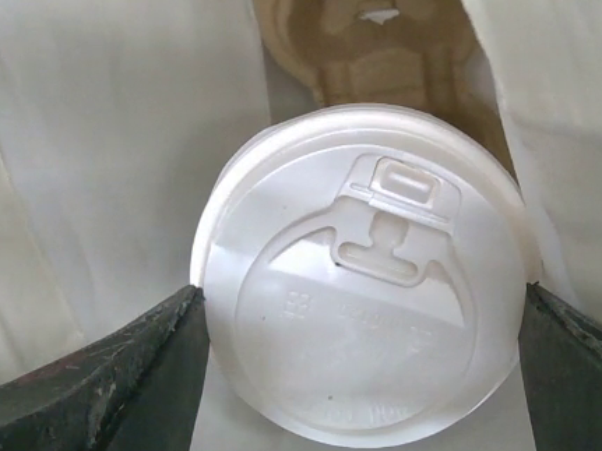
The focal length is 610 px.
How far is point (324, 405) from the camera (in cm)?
14.7
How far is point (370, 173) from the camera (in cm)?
13.1
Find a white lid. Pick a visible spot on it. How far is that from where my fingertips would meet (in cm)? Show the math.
Where the fingertips would meet: pixel (367, 302), depth ≈ 14.9 cm
White lid: pixel (363, 270), depth ≈ 13.9 cm
Forward = object depth - fingertip depth = 13.9 - 14.9 = -1.0 cm
Right of the fingertips ≈ 0.0 cm
Down from the fingertips ≈ -0.9 cm
Distance = √(forward² + right² + down²) = √((-1.0)² + 0.0² + (-0.9)²) = 1.3 cm
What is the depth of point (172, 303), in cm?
12.9
